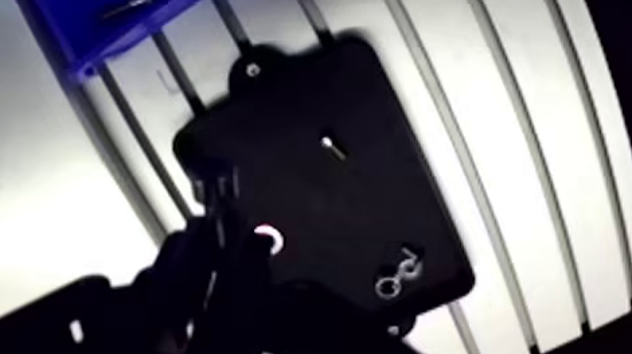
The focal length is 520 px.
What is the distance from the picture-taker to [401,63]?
33.0 cm

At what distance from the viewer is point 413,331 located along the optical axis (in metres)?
0.40

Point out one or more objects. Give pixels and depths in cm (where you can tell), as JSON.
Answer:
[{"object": "small pale pin", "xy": [331, 150], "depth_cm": 34.7}, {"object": "ring", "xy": [268, 240]}]

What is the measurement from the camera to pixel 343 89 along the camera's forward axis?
0.33 metres

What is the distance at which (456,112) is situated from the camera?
1.105ft

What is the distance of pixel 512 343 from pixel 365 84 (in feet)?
0.83

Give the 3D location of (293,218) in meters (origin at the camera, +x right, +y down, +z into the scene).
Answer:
(-0.016, 0.030, 0.368)

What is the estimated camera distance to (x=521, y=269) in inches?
14.76

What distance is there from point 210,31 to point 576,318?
1.209 ft

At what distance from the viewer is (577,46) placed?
1.031 ft

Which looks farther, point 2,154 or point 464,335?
point 464,335

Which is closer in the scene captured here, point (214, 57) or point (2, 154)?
point (214, 57)

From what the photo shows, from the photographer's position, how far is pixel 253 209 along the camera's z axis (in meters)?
0.37

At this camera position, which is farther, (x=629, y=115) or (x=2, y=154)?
(x=629, y=115)

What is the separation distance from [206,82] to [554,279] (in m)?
0.30

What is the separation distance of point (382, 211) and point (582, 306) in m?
0.20

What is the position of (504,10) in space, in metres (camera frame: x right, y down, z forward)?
(0.124, -0.110, 0.311)

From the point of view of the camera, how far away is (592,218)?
0.36 meters
